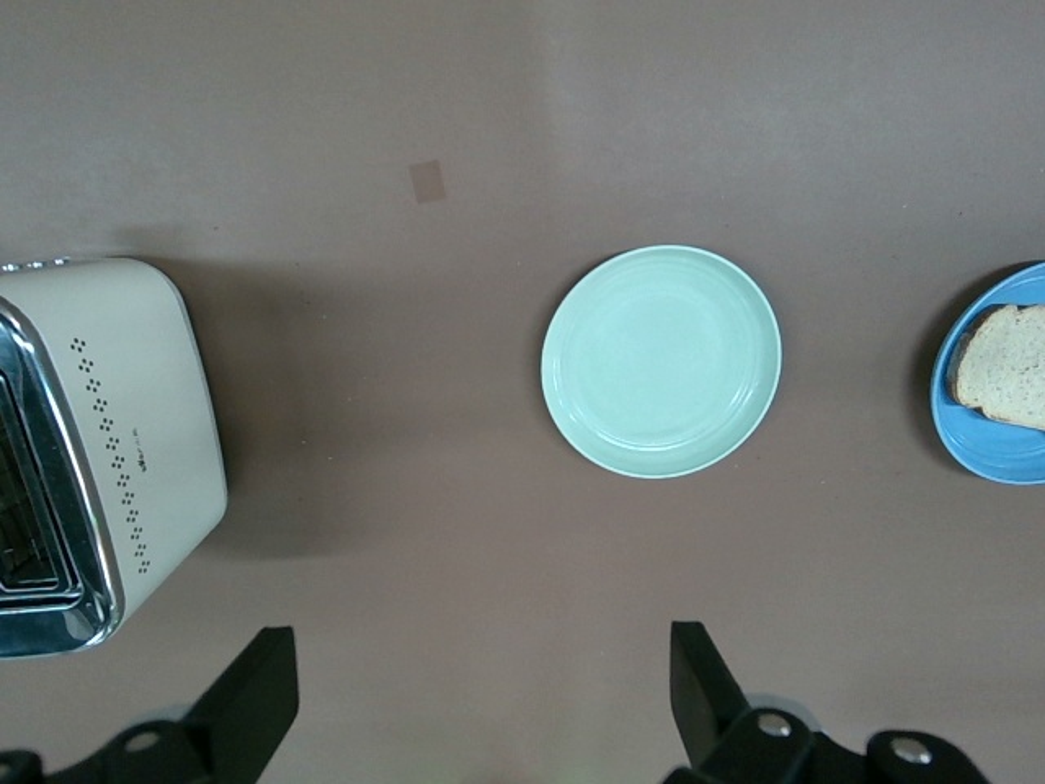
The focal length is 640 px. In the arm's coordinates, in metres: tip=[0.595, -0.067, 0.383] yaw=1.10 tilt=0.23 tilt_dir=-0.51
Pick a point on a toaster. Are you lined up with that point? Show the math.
Toaster: at (110, 453)
Going straight down, the gripper lands at: (518, 328)
Error right in the image ≈ -0.263 m
Error up in the image ≈ -0.043 m
Image right, in the arm's axes = (cos(yaw), sin(yaw)) = (cos(1.10), sin(1.10)) = (0.454, 0.891)
Image up, in the arm's axes = (-sin(yaw), cos(yaw)) = (-0.891, 0.454)
Move = error right * image right + error up * image up = -0.263 * (0.454, 0.891) + (-0.043) * (-0.891, 0.454) = (-0.081, -0.254) m
Target = tip + move = (0.595, -0.067) + (-0.081, -0.254) = (0.514, -0.321) m
Distance to move = sqrt((-0.081)^2 + (-0.254)^2) = 0.267 m
Lined up (within 0.02 m)? 0.267 >= 0.02, so no
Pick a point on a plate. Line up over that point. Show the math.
Plate: at (662, 347)
Going straight down, the gripper lands at: (518, 328)
Error right in the image ≈ 0.121 m
Error up in the image ≈ -0.017 m
Image right, in the arm's axes = (cos(yaw), sin(yaw)) = (cos(1.10), sin(1.10)) = (0.454, 0.891)
Image up, in the arm's axes = (-sin(yaw), cos(yaw)) = (-0.891, 0.454)
Move = error right * image right + error up * image up = 0.121 * (0.454, 0.891) + (-0.017) * (-0.891, 0.454) = (0.070, 0.100) m
Target = tip + move = (0.595, -0.067) + (0.070, 0.100) = (0.665, 0.033) m
Distance to move = sqrt(0.070^2 + 0.100^2) = 0.122 m
Lined up before moving (within 0.02 m)? 0.122 >= 0.02, so no
